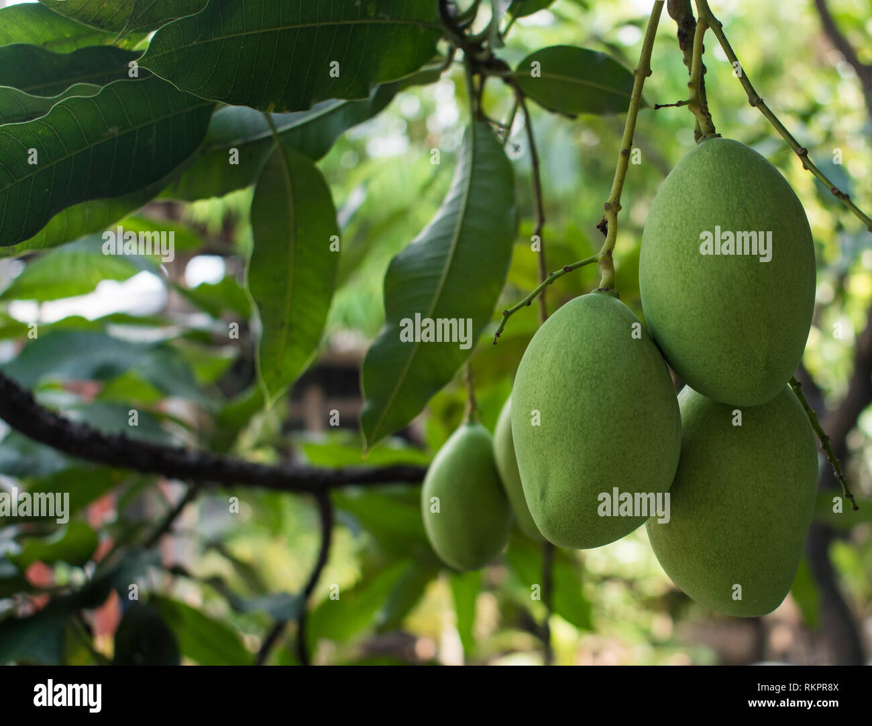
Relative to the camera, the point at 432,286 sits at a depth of 55.9 cm.
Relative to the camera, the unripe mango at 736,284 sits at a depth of 39.6 cm.
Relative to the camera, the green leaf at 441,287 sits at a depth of 55.8 cm.
